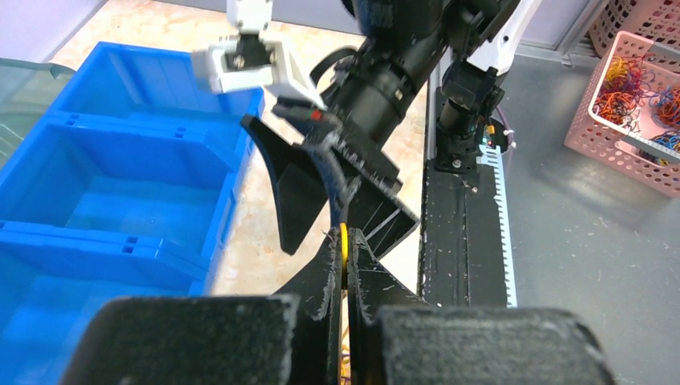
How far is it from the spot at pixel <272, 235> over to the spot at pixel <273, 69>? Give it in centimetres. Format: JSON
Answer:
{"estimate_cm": 32.6}
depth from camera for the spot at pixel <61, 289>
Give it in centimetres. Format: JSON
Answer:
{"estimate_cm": 42.3}
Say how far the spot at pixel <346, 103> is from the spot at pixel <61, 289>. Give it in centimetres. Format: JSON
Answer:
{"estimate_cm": 43.7}
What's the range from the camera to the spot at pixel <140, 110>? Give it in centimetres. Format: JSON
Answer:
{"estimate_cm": 58.3}
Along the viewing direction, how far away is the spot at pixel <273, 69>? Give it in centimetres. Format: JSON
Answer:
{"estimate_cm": 19.7}
